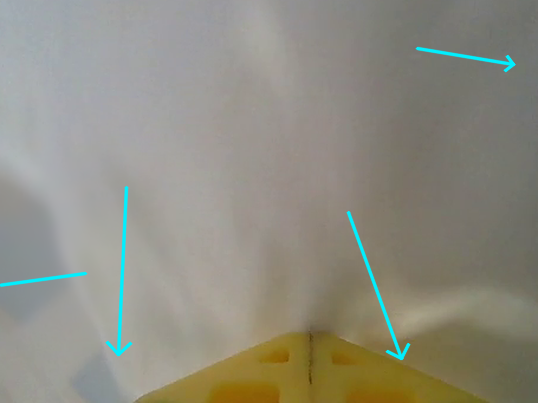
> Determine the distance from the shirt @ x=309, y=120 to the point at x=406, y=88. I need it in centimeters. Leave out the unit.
1.7
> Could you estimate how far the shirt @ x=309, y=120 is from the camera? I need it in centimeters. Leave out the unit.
7.5
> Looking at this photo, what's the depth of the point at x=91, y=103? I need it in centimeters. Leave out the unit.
10.3
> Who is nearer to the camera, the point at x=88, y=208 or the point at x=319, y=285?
point at x=319, y=285
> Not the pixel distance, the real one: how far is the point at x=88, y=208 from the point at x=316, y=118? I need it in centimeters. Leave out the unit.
8.1
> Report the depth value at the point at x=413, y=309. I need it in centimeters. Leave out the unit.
8.7
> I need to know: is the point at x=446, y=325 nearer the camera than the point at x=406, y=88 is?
No.
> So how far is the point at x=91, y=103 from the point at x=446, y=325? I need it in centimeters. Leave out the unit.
8.6
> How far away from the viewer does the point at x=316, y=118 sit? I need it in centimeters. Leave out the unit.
7.4
